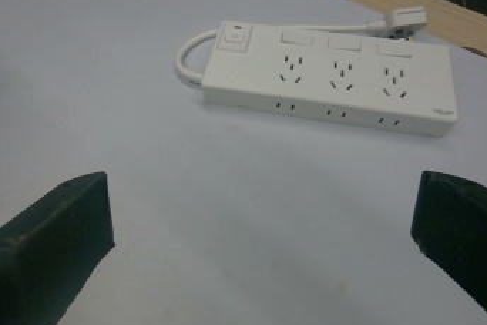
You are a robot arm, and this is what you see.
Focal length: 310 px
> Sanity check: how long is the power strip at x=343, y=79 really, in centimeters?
21.0 cm
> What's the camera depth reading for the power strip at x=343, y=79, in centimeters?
26.5 cm
